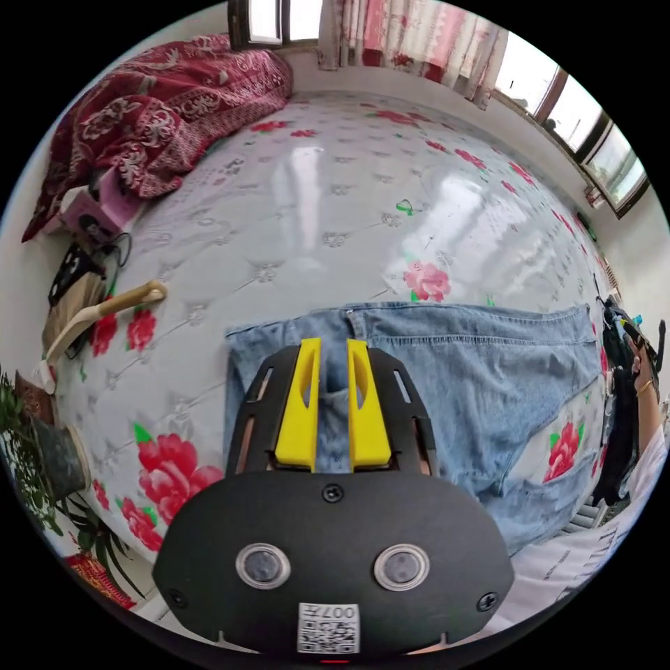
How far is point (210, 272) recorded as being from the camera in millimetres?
231

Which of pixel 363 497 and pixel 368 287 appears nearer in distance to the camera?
pixel 363 497

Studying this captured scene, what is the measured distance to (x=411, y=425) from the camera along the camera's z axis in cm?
7.0

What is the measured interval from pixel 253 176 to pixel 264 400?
0.430m

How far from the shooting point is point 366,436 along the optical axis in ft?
0.220

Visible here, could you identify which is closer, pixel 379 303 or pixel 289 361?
pixel 289 361

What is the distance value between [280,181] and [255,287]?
0.766 feet

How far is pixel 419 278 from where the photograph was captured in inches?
9.84

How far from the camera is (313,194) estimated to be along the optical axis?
0.908 ft

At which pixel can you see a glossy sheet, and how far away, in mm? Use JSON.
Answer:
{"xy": [335, 202], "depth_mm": 274}

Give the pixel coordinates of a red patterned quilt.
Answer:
(160, 112)

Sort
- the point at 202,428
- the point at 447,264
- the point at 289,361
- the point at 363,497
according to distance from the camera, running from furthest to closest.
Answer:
the point at 447,264 > the point at 202,428 > the point at 289,361 > the point at 363,497

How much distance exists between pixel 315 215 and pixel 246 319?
0.188 metres

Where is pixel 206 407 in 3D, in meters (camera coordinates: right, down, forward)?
(-0.153, 0.078, 0.191)

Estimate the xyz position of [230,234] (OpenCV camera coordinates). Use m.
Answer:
(-0.163, -0.162, 0.248)

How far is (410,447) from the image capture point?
6.3 cm

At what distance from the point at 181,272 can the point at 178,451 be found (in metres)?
0.250

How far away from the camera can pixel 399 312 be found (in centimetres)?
23.7

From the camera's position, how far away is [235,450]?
0.199 ft
